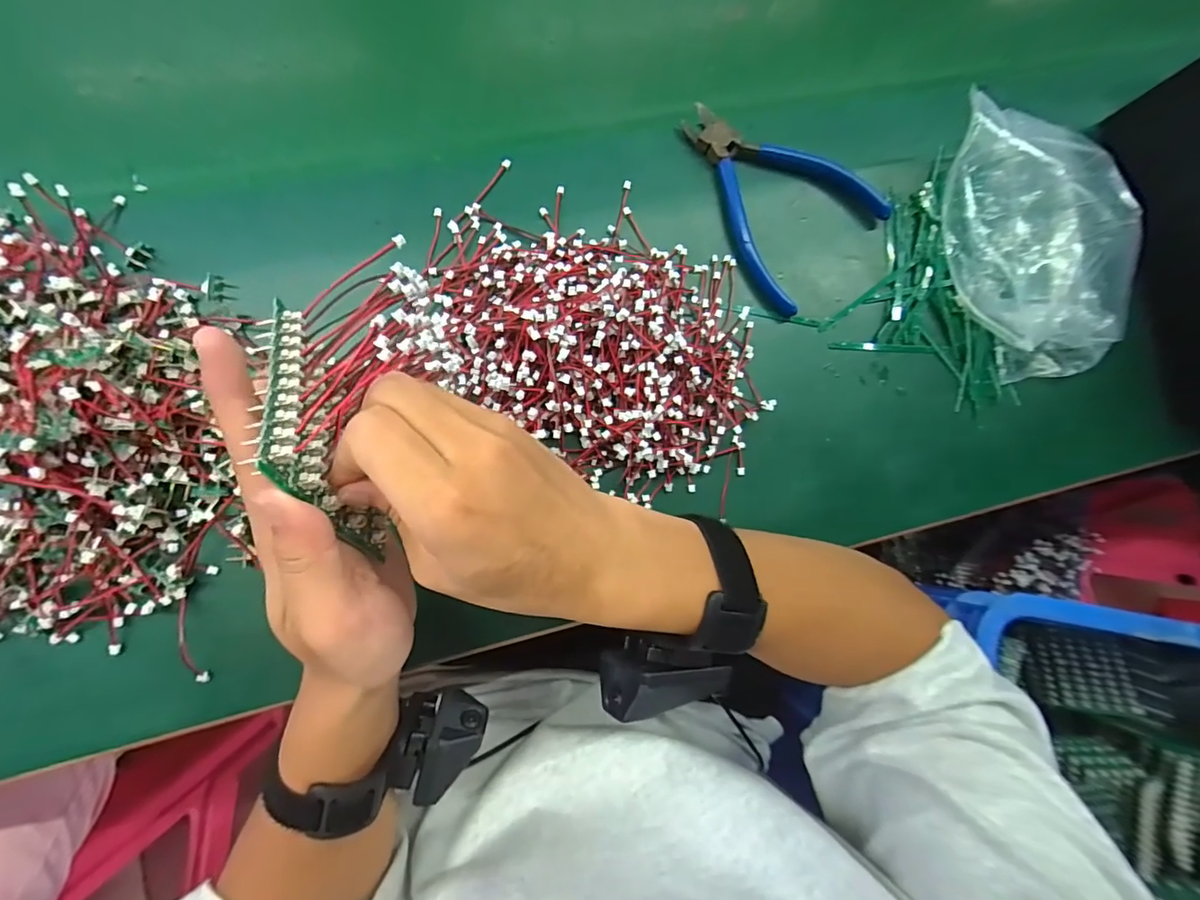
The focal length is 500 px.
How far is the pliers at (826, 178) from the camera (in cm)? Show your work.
Edges: (697, 104), (792, 318)
True size across the view ≈ 15.4 cm
Size in pixels = √((792 - 697)² + (318 - 104)²) = 234 px
Depth = focal length × true size / size in pixels = 500 × 15.4 / 234 = 32.9 cm
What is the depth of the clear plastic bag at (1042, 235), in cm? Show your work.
Edges: (1015, 109), (1015, 383)
True size across the view ≈ 17.6 cm
Size in pixels = 383 - 109 = 274 px
Depth = focal length × true size / size in pixels = 500 × 17.6 / 274 = 32.1 cm
